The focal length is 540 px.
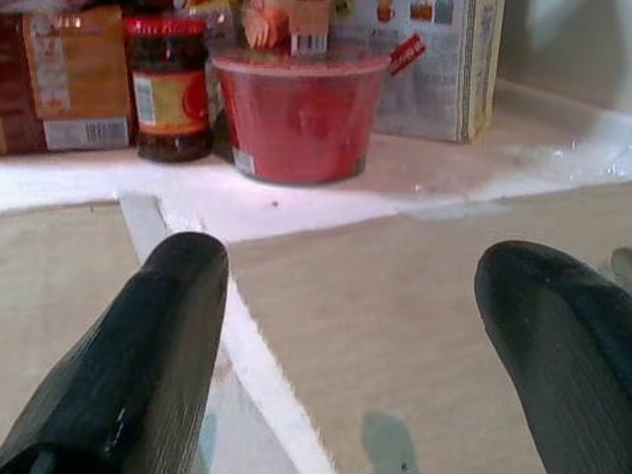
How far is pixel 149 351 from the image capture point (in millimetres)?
65

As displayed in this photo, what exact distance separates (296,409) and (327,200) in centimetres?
19.7

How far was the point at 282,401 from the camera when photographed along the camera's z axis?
19.8cm

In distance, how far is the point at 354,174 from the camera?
1.333 feet

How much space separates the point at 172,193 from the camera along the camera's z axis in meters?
0.380

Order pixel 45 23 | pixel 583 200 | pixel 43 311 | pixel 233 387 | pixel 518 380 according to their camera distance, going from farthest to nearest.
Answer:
pixel 45 23 > pixel 583 200 > pixel 43 311 > pixel 233 387 > pixel 518 380

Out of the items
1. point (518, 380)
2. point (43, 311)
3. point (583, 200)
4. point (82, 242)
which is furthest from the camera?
point (583, 200)

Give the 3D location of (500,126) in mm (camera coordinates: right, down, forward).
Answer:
(185, -111, 525)

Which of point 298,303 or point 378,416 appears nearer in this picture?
point 378,416

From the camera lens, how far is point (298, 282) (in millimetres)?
271

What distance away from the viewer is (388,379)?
209mm

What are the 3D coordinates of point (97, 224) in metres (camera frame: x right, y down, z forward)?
(-0.135, -0.008, 0.328)

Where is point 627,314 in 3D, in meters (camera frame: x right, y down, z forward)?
(0.040, 0.010, 0.069)

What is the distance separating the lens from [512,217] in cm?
34.2

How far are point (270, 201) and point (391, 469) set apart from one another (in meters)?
0.226

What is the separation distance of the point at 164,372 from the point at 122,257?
0.242 metres

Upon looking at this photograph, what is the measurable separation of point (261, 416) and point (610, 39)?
1.470 feet

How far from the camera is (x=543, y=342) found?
0.081 meters

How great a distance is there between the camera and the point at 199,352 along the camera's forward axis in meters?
0.084

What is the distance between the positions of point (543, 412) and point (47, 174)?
0.415m

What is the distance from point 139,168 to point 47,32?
12.6 centimetres

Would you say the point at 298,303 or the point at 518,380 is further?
the point at 298,303

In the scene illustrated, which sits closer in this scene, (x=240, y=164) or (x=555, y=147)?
(x=240, y=164)
